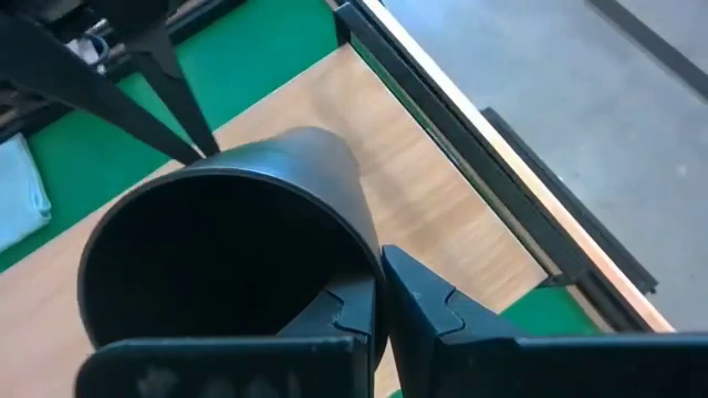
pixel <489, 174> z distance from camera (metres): 0.216
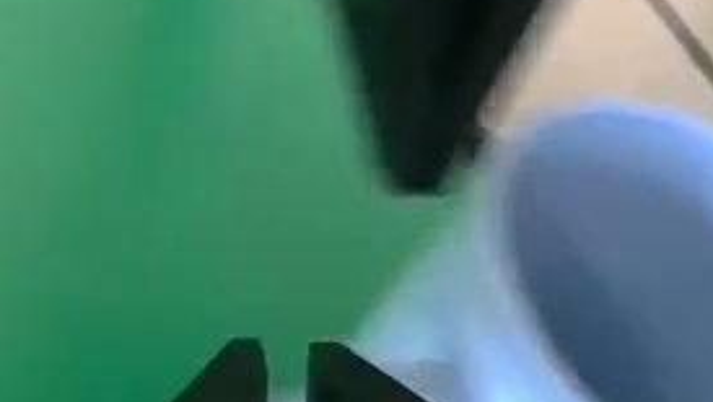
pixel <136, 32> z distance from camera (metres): 0.273
